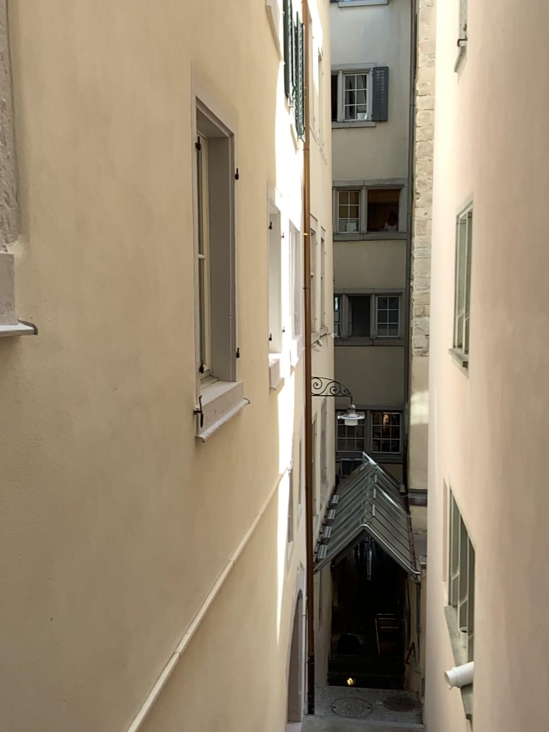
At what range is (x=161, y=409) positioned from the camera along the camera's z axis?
3542 mm

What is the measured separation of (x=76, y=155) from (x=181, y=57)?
157 cm

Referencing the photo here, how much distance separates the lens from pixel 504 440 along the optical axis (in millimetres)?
4423

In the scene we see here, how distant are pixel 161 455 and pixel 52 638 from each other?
128cm

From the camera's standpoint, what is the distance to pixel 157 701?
354 cm

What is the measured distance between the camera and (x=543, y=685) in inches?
136

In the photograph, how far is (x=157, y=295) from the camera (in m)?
3.44

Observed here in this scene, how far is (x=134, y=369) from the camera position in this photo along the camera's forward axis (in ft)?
10.2

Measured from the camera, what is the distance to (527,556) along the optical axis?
390 centimetres

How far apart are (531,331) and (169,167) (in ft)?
5.89

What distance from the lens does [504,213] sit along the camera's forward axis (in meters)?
4.47

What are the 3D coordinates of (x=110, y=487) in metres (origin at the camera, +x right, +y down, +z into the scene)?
(-0.56, 0.42, 2.85)

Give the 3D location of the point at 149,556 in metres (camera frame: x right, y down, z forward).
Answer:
(-0.51, 0.77, 3.34)

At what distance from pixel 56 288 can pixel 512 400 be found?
2666 millimetres

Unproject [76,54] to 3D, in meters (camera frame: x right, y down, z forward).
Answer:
(-0.59, -0.93, 2.48)

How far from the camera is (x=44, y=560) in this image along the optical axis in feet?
7.50
